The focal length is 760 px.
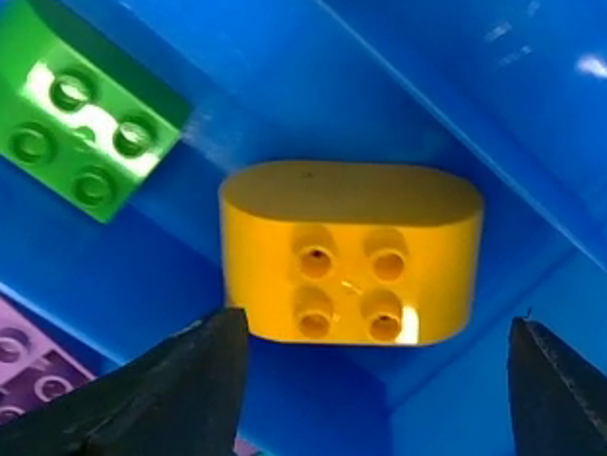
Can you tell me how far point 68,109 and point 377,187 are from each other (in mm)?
72

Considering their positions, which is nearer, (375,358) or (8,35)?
(8,35)

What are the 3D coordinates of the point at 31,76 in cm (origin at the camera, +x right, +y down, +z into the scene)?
(-5.8, -3.3, 17.5)

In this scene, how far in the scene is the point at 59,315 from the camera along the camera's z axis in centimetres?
15.9

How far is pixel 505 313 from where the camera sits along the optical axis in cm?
20.2

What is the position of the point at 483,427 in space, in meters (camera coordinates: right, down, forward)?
(0.043, 0.048, 0.179)

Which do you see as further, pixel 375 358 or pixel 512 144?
pixel 375 358

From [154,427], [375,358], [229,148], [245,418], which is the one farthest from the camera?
[375,358]

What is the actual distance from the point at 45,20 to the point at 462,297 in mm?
111

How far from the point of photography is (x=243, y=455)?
0.203m

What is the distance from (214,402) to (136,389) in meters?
0.028

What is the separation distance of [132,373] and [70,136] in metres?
0.085

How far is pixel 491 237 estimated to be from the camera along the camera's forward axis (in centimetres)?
20.9

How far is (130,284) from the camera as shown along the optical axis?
0.183 metres

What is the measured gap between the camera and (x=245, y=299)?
0.181 metres

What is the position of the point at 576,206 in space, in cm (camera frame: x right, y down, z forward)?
(6.9, -0.5, 18.6)

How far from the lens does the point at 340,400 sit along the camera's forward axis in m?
0.207

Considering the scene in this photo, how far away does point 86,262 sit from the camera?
0.179 m

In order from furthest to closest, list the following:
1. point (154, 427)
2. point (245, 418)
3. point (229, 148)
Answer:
1. point (229, 148)
2. point (245, 418)
3. point (154, 427)

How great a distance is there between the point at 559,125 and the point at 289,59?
7.1cm

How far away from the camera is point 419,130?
0.645ft
